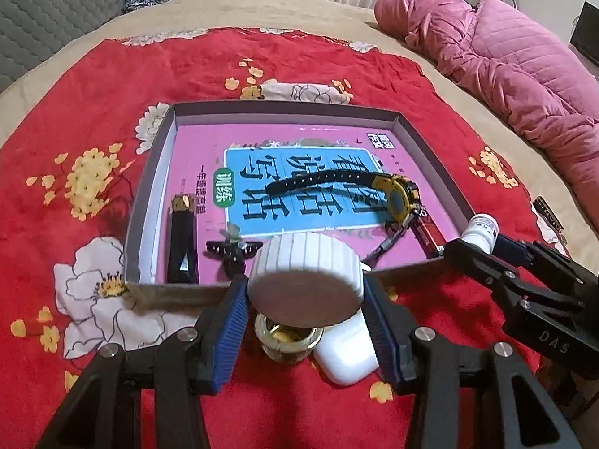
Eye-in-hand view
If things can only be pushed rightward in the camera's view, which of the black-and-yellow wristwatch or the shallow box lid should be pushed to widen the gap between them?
the black-and-yellow wristwatch
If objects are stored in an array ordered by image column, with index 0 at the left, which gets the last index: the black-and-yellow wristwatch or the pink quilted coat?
the pink quilted coat
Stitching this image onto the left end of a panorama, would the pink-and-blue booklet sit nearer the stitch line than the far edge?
no
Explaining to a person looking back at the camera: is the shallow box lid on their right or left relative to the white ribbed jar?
right
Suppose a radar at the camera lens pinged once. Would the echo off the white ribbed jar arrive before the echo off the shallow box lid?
yes
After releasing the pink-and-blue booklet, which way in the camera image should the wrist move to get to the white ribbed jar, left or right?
right
